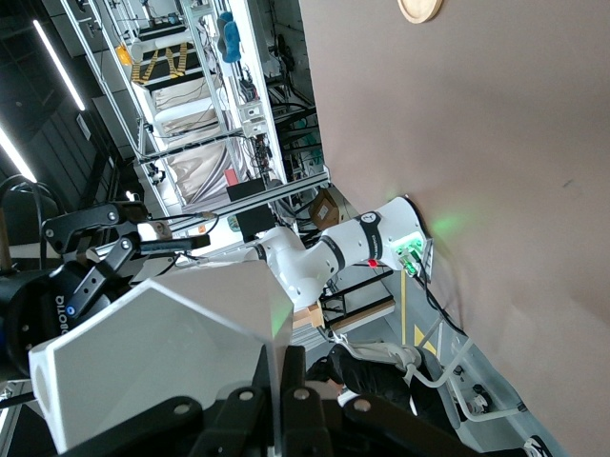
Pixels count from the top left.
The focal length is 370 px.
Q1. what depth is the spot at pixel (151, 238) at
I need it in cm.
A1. Approx. 31.7cm.

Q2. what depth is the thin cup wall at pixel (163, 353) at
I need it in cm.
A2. Approx. 18.4cm.

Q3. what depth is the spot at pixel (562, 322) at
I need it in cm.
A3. Approx. 60.6cm.

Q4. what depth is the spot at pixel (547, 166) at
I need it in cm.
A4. Approx. 53.5cm.

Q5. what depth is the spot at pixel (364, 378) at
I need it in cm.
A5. Approx. 211.8cm.

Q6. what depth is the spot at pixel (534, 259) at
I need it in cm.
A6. Approx. 62.3cm.

